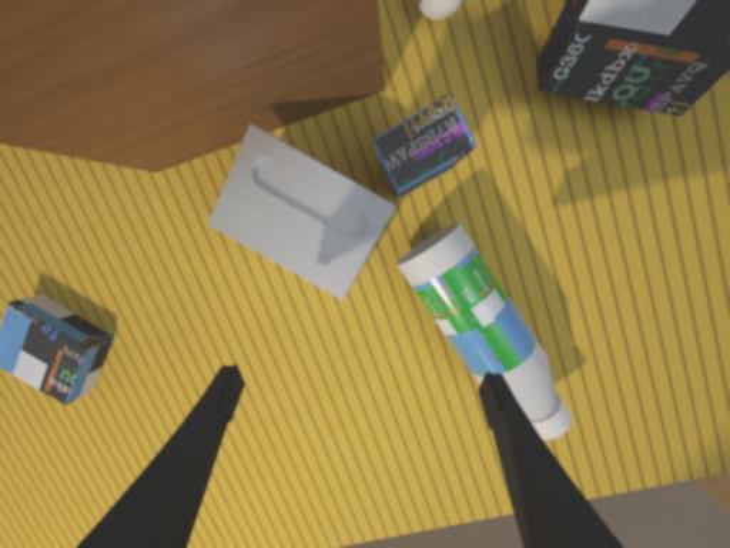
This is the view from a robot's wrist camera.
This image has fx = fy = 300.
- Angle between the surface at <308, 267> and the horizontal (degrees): 0°
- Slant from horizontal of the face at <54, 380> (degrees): 0°
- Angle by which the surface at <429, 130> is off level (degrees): 0°
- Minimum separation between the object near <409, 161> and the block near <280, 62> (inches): 1.5 inches
